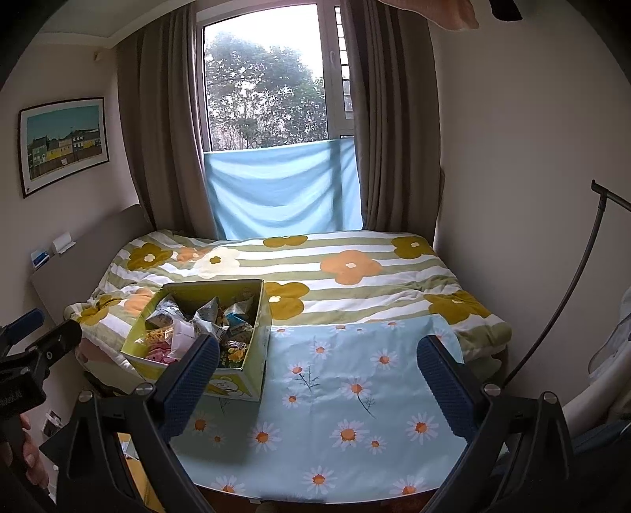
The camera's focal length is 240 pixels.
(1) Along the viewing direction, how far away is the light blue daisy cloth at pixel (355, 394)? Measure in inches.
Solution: around 16 inches
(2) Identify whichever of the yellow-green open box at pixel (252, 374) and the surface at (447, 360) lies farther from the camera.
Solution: the yellow-green open box at pixel (252, 374)
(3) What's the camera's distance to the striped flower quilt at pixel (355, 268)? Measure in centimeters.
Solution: around 114 centimeters
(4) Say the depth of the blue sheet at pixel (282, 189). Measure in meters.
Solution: around 1.61 meters
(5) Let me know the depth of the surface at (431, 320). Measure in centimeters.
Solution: around 57 centimeters
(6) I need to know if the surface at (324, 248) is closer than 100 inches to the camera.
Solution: yes
